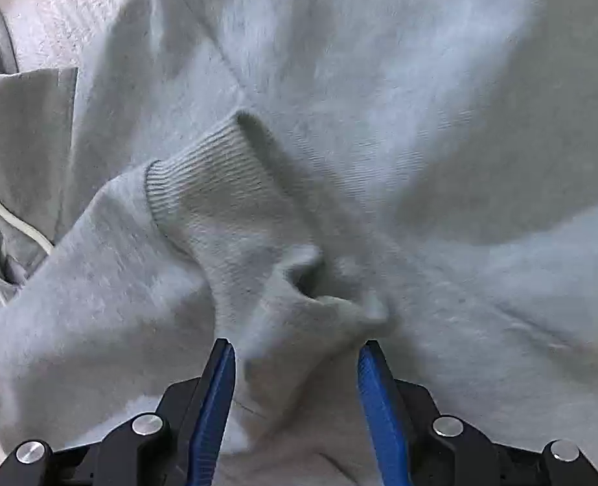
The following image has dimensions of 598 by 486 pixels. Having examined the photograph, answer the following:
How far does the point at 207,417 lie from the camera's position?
0.284 feet

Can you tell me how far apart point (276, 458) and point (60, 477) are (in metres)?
0.111

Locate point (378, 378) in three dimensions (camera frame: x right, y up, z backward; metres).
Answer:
(0.021, -0.036, -0.101)

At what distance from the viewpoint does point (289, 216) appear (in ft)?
0.436

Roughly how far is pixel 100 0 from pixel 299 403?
238 mm

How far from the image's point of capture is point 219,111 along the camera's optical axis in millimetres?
141

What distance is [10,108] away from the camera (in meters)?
0.183

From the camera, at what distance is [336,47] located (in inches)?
4.97

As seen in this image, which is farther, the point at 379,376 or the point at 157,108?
the point at 157,108

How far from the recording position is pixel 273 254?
5.31 inches

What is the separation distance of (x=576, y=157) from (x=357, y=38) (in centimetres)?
8.1

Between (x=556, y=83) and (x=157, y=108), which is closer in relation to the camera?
(x=556, y=83)

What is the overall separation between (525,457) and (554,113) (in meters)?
0.095

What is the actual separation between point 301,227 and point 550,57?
0.327ft

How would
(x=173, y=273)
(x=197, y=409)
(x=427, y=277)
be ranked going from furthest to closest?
(x=173, y=273) > (x=427, y=277) > (x=197, y=409)

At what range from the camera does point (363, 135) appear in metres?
0.126

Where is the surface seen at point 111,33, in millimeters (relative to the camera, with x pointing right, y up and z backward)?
(-88, 100, -155)

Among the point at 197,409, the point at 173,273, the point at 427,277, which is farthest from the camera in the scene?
the point at 173,273

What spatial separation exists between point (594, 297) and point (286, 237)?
0.106 metres

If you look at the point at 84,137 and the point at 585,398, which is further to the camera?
the point at 84,137

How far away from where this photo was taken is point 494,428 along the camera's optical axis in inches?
4.72

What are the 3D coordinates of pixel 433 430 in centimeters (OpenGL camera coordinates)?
(2.9, -4.0, -7.6)

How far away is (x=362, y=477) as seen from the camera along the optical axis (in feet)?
0.470
